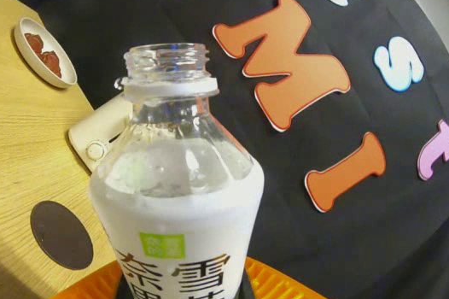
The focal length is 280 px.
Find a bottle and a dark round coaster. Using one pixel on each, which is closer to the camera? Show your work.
Bottle: at (178, 177), depth: about 7.8 cm
Dark round coaster: at (61, 235), depth: about 27.2 cm
Compare the depths: 7.8 < 27.2
Closer to the camera: bottle
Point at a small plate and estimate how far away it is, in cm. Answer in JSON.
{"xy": [61, 83], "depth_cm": 46.9}
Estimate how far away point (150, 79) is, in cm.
8.3
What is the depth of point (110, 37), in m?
0.69
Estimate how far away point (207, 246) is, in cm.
7.9
